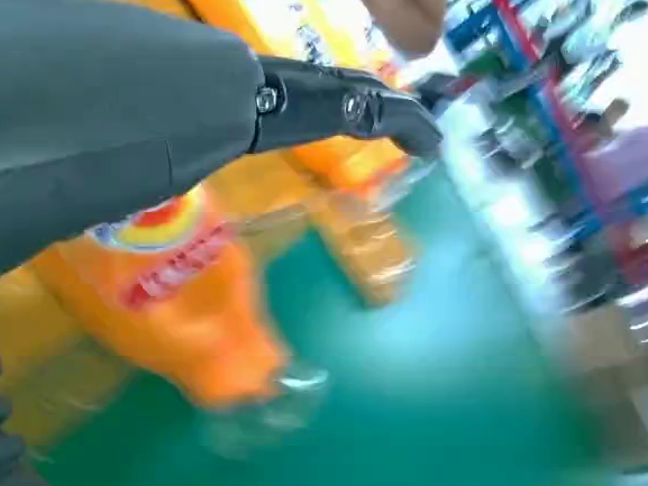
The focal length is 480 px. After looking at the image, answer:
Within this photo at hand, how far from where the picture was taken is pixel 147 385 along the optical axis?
0.24 metres

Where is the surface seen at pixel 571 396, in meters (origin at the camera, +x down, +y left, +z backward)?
(0.230, -0.369, -0.716)

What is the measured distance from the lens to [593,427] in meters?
0.74

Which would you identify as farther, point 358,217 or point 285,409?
point 358,217

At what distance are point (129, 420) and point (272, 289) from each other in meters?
0.13

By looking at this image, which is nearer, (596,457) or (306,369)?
(306,369)

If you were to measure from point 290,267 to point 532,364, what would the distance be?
1.467ft

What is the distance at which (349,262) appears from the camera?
0.41 m

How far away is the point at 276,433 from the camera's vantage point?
0.922 feet

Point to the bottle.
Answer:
(181, 303)

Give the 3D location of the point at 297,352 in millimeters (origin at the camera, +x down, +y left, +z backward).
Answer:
(74, 18, -321)

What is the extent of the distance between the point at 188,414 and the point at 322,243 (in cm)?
18.4

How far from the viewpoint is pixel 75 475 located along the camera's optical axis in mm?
196

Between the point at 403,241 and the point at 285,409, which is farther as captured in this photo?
the point at 403,241

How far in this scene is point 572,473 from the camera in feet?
1.99

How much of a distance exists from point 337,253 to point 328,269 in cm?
2.2

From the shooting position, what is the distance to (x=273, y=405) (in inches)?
11.34

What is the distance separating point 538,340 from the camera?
0.70m
